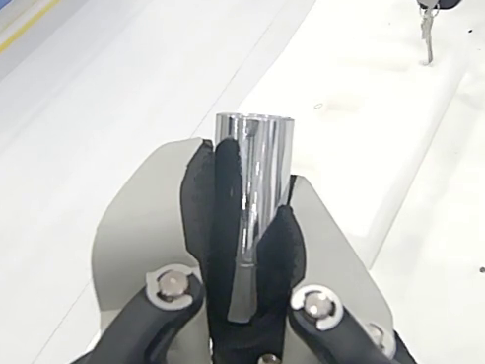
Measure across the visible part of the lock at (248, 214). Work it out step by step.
Real size: about 5.2 cm
Edges: (242, 322), (255, 113)
Apparent size = sqrt((255 - 242)^2 + (322 - 113)^2) = 209 px
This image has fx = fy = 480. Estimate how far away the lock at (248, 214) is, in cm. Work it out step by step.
Distance = focal length * real size / apparent size = 480 * 5.2 / 209 = 11.9 cm
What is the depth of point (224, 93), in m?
1.75
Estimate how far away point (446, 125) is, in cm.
48.6
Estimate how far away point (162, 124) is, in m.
1.75
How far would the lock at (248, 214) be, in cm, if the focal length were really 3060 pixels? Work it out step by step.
Distance = focal length * real size / apparent size = 3060 * 5.2 / 209 = 76.1 cm
